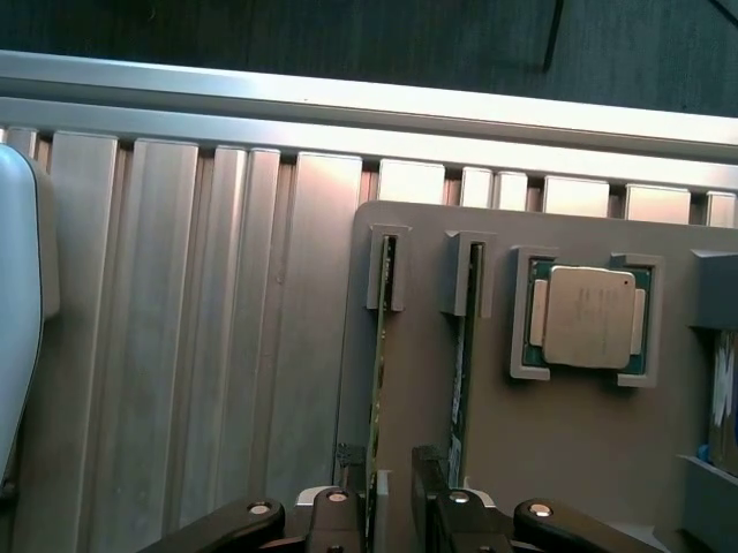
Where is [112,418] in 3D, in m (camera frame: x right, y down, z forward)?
(-0.122, 0.066, 0.215)

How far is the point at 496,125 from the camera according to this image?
21.9 cm

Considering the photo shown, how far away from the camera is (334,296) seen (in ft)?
0.705

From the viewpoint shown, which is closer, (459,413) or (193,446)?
(459,413)

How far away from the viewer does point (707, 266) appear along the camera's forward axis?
0.666 ft

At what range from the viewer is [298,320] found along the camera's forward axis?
21.5 cm

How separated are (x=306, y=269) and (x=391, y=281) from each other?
47 millimetres

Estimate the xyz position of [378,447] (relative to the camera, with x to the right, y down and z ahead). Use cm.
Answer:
(0.5, 7.6, 20.7)

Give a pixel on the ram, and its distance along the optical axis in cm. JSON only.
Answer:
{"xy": [378, 368], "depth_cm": 18.7}

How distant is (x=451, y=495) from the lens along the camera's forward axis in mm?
100

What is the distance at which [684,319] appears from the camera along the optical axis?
0.209 metres

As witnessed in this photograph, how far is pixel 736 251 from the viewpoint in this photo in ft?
0.690

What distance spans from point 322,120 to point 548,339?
0.147m

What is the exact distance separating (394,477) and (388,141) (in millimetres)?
158

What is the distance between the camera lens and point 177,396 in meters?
0.215

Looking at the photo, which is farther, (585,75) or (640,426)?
(585,75)

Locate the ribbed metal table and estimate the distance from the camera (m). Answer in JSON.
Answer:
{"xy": [173, 346], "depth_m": 0.216}

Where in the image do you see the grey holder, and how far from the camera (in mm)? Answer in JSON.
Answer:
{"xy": [554, 461], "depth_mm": 207}

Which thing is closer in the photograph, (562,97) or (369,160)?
(369,160)

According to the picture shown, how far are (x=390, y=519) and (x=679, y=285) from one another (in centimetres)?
17.2

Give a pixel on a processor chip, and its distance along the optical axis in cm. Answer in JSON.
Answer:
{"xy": [589, 316], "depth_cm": 19.5}
